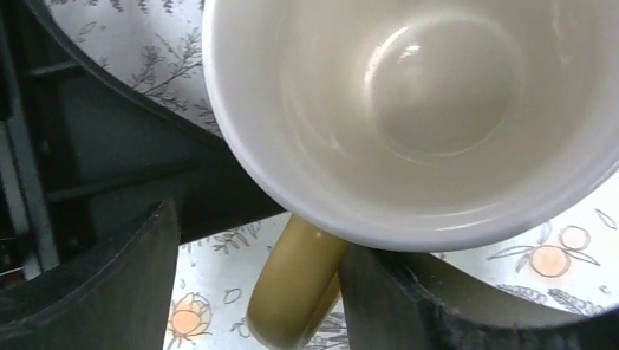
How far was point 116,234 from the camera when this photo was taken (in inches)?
4.37

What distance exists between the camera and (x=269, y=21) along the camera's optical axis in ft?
0.375

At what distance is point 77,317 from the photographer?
0.069 metres

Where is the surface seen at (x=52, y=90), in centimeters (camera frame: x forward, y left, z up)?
(14.9, 8.0, 2.6)

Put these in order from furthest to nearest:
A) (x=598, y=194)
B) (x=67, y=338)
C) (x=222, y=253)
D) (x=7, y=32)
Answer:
(x=222, y=253), (x=598, y=194), (x=7, y=32), (x=67, y=338)

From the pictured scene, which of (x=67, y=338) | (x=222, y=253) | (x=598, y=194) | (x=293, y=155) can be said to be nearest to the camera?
(x=67, y=338)

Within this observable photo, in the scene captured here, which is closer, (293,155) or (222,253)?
(293,155)

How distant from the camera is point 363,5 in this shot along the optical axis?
0.132 m

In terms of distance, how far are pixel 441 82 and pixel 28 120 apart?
0.380ft

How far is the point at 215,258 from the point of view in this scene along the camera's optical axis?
8.14 inches

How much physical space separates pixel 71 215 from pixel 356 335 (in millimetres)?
90

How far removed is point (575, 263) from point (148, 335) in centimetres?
14.1

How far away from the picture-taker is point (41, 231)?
0.135 metres

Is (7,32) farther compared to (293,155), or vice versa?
(7,32)

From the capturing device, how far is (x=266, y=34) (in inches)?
4.47

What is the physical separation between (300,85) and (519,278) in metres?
0.109

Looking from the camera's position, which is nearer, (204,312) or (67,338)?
(67,338)

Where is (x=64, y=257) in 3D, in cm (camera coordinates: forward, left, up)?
(13.8, 6.9, -2.3)

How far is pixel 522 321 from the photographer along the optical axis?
2.53 inches

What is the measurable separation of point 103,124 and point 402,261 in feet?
0.340

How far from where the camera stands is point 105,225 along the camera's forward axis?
15.2 centimetres

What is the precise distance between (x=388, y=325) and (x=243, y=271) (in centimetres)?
11.9

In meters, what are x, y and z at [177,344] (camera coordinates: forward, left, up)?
(0.209, 0.055, -0.070)
